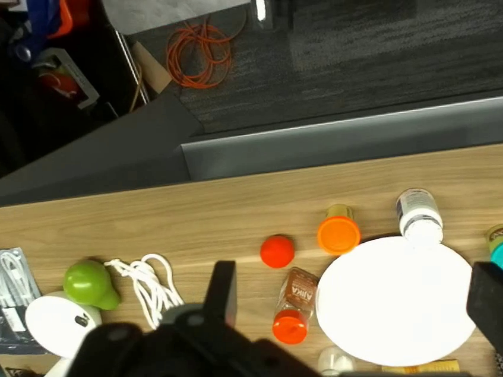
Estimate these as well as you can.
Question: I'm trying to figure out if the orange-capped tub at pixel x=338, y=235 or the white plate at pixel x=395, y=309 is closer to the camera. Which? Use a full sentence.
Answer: Depth-wise, of the orange-capped tub at pixel x=338, y=235 and the white plate at pixel x=395, y=309, the nearer is the orange-capped tub.

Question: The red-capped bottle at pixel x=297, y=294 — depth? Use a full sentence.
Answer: Along the camera's viewing axis, the red-capped bottle at pixel x=297, y=294 is 0.563 meters out.

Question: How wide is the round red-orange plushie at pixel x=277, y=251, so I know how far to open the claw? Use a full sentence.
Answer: The round red-orange plushie at pixel x=277, y=251 is roughly 0.046 meters across.

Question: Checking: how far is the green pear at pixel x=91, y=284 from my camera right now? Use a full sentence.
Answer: The distance from the camera to the green pear at pixel x=91, y=284 comes out to 0.644 meters.

